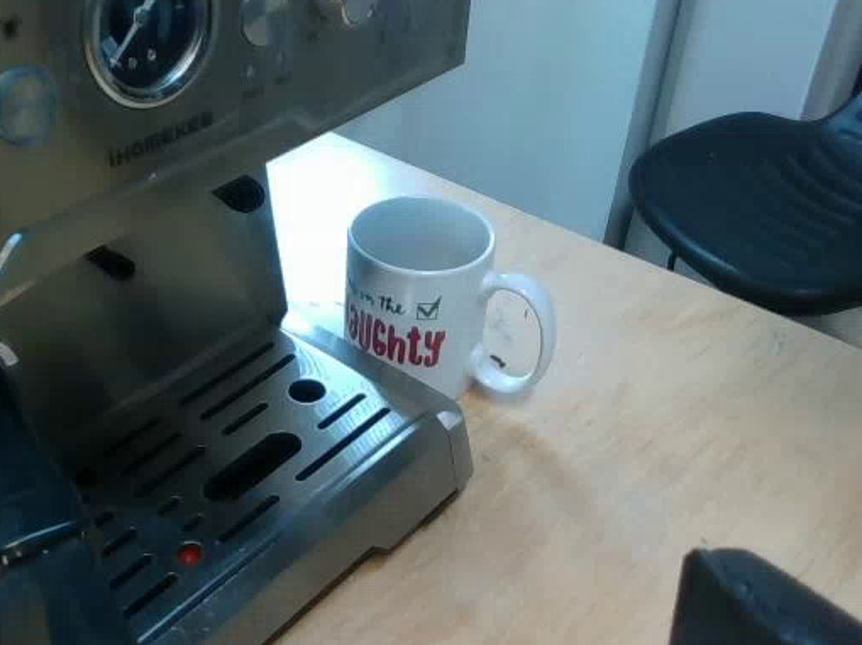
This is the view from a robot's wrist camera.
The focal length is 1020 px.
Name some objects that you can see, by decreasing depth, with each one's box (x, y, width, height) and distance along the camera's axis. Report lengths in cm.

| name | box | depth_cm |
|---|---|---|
| black chair | [630, 95, 232, 220] | 113.3 |
| white mug | [345, 196, 212, 202] | 52.1 |

